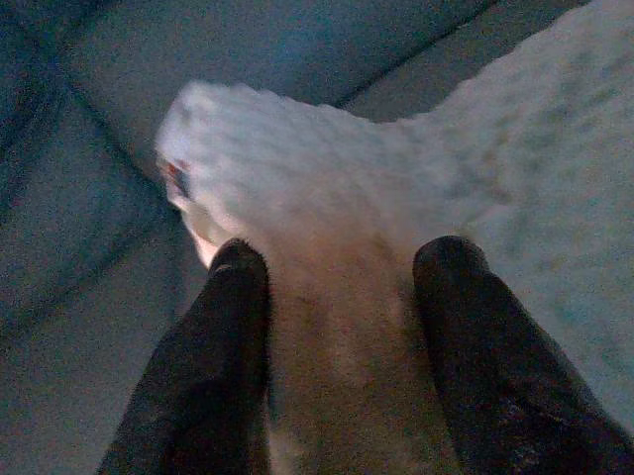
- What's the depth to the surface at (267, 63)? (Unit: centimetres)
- Approx. 44.8 cm.
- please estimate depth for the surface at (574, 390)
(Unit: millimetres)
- Approx. 56 mm.
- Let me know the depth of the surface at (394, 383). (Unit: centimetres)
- Approx. 8.1 cm.
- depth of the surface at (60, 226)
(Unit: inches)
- Approx. 19.5 in.
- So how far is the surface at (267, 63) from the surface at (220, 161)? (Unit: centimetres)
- Approx. 36.8 cm.
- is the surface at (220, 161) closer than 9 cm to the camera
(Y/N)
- N.
